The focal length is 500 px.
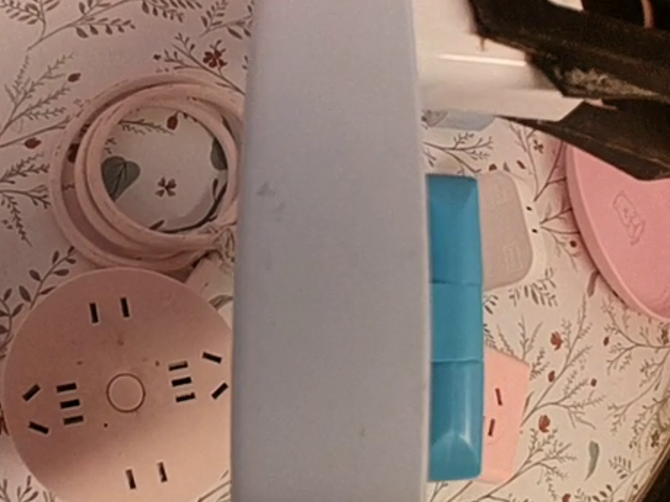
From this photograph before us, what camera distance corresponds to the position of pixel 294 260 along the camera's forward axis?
6.3cm

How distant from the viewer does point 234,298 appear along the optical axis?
6.3 centimetres

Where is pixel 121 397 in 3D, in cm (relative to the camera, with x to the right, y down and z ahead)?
(-8.1, 5.5, 17.2)

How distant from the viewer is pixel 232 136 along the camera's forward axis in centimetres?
25.3

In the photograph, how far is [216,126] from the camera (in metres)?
0.248

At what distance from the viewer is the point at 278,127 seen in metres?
0.066

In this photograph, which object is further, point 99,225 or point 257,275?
point 99,225

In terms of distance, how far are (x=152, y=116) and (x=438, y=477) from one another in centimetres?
22.6

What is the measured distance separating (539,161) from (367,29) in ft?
1.069

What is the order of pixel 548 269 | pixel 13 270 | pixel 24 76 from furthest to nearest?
pixel 548 269, pixel 24 76, pixel 13 270

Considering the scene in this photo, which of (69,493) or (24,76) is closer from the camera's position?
(69,493)

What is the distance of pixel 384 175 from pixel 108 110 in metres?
0.210

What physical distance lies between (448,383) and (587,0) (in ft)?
0.350

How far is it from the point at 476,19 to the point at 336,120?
49mm

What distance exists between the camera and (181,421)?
179mm

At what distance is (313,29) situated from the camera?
0.069m

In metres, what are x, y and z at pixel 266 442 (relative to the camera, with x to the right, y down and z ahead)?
(-0.009, 0.024, 0.059)

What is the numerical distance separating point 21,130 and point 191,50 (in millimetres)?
106

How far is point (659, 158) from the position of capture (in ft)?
0.390

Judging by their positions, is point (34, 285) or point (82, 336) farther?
point (34, 285)

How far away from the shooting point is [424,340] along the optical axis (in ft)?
0.205

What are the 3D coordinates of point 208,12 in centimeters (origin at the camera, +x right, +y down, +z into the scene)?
(-7.7, -14.7, 27.6)

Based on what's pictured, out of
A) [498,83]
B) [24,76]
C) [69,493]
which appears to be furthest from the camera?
[24,76]
